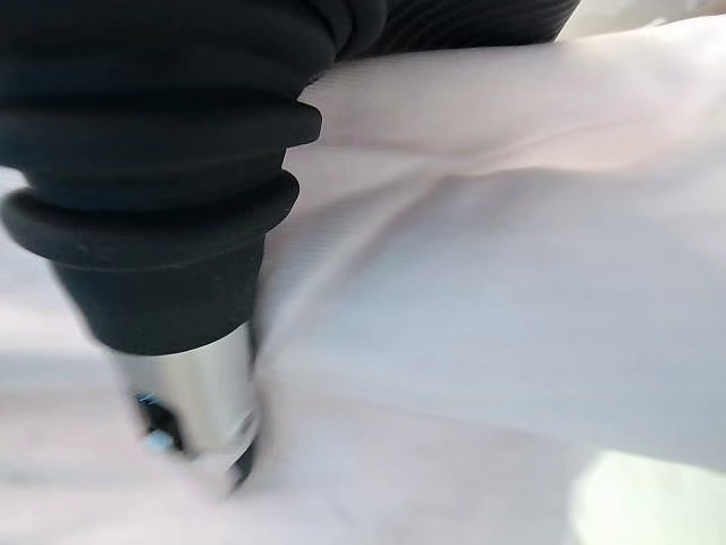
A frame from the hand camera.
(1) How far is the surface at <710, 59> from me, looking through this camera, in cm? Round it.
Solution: I'd say 14 centimeters.
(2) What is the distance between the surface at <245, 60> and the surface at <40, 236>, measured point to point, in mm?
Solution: Somewhere around 67 millimeters.
